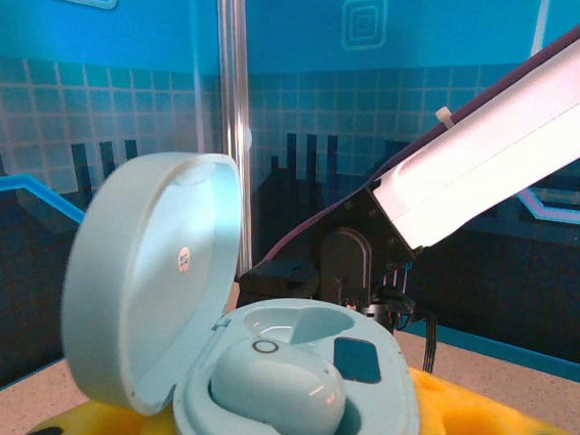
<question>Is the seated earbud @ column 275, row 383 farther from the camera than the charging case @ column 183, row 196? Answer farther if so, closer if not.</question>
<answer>Closer.</answer>
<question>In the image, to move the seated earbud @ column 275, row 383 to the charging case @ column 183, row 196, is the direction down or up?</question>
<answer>Up.</answer>
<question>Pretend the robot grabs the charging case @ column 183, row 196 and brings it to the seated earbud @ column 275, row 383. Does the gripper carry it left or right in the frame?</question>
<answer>Right.</answer>
